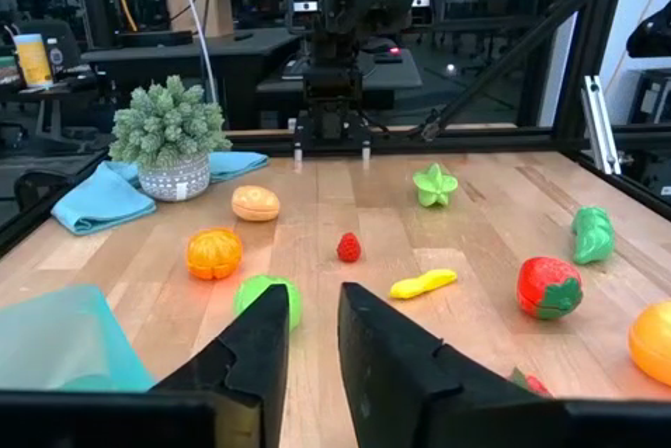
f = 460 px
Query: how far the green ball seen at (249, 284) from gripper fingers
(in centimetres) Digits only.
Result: 23.2
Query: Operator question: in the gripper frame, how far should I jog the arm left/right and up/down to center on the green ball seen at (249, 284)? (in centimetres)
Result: 2.7 left, 10.3 down
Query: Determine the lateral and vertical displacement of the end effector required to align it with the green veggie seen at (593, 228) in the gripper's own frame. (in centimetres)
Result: 28.4 right, 8.9 down
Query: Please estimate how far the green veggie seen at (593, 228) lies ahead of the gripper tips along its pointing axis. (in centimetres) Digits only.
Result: 29.1
